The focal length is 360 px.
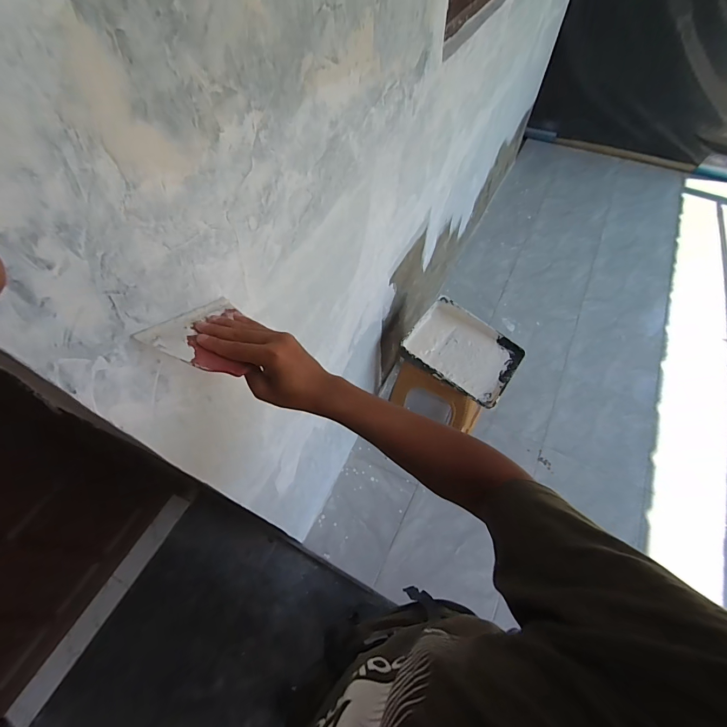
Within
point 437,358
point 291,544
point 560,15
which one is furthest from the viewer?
point 560,15

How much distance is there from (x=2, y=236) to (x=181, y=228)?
144mm

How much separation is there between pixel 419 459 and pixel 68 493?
1.23 m

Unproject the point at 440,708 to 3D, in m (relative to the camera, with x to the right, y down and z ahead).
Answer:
(0.047, 0.210, 0.221)

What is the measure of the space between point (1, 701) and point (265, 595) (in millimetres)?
789

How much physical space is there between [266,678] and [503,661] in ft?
4.19

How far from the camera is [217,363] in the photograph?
0.37 m

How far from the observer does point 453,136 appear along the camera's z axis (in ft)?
3.42

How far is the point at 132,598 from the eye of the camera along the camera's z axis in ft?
4.25

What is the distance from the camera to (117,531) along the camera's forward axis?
1280 mm

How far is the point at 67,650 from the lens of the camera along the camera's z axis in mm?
1197

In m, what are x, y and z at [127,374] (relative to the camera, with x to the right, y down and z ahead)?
(-0.245, 0.011, 0.378)

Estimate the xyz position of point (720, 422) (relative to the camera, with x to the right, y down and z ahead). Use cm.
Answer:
(141.6, 23.5, 143.8)

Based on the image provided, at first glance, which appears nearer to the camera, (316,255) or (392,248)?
(316,255)

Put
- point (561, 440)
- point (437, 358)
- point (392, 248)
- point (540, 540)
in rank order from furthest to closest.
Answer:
point (561, 440), point (437, 358), point (392, 248), point (540, 540)

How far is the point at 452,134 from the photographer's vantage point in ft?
3.38

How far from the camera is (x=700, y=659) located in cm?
17.7

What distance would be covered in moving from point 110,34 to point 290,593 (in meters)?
1.44

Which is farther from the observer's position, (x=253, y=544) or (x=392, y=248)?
(x=253, y=544)

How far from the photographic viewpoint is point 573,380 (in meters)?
1.63

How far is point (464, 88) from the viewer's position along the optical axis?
36.91 inches

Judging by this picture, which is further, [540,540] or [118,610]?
[118,610]

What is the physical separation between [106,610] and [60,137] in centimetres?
158.9
